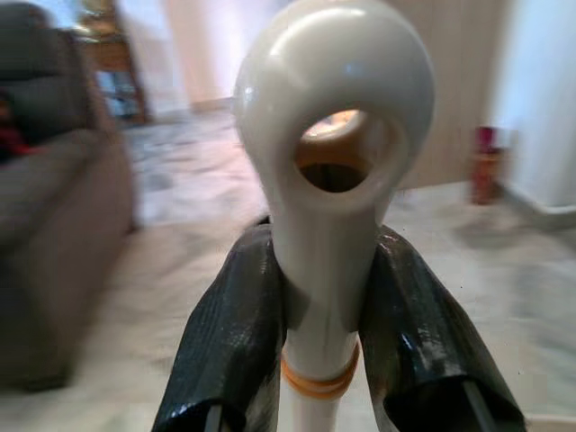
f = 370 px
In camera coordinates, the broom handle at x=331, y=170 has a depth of 6.5 centimeters.
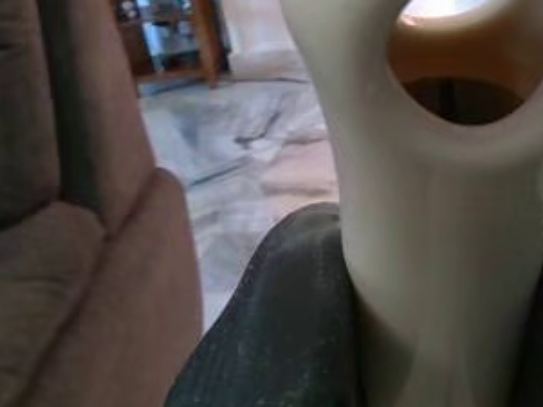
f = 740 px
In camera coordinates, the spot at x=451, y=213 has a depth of 6.3 centimeters.
